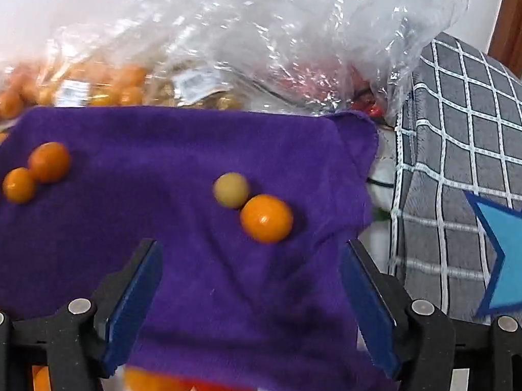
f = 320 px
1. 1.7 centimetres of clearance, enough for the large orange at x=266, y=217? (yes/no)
No
